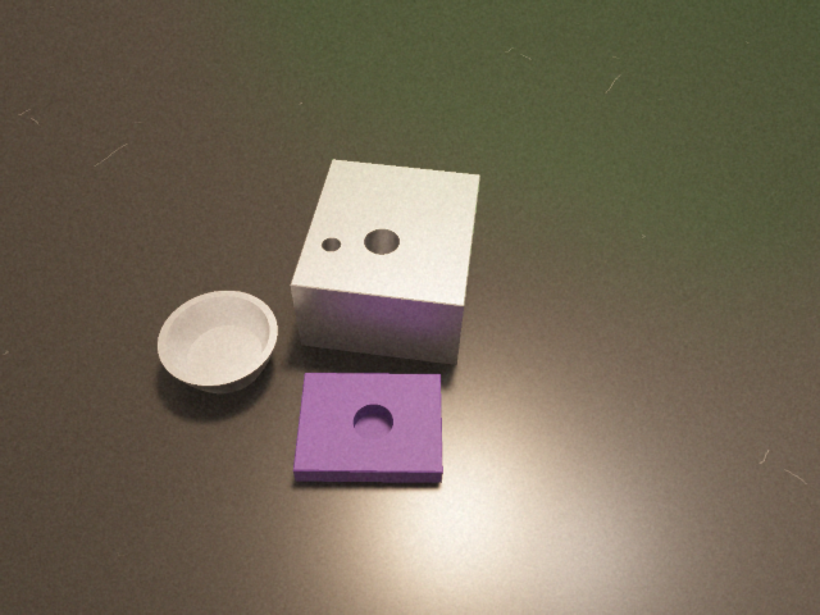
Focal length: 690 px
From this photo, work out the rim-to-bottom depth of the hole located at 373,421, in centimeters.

0.9

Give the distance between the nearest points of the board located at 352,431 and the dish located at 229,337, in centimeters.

1.8

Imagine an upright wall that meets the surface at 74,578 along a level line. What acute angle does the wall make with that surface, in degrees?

90

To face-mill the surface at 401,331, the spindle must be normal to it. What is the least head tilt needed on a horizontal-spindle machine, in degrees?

0

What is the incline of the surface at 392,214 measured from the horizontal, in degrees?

0

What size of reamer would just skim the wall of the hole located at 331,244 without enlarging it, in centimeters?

1.0

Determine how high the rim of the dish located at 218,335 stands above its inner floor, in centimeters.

1.6

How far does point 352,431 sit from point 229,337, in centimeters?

8.5

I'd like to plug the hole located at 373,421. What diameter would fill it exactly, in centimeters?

1.8

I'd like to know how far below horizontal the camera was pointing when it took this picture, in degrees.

51

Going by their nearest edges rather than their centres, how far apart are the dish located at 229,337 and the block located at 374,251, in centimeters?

1.0

